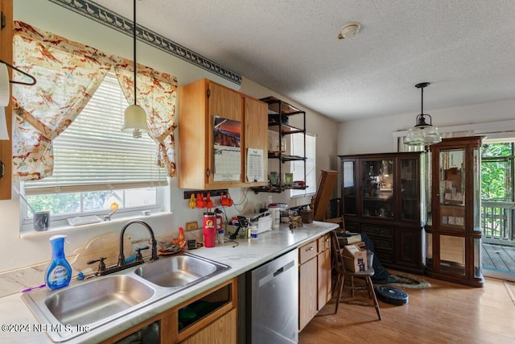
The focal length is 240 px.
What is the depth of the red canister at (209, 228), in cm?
188.1
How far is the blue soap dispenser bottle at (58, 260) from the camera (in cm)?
119.9
